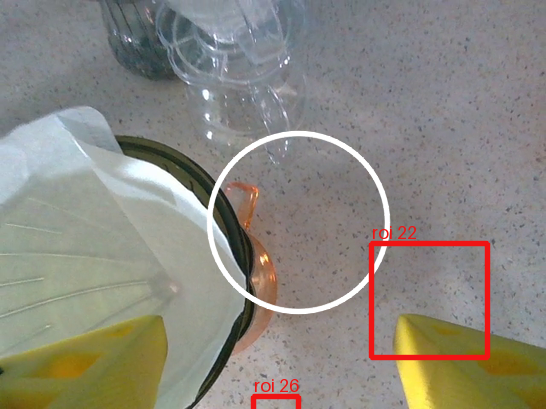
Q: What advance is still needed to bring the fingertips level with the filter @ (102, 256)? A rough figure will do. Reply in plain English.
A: Estimated 6 centimeters.
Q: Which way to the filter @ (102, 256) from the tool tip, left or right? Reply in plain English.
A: Left for the filter @ (102, 256).
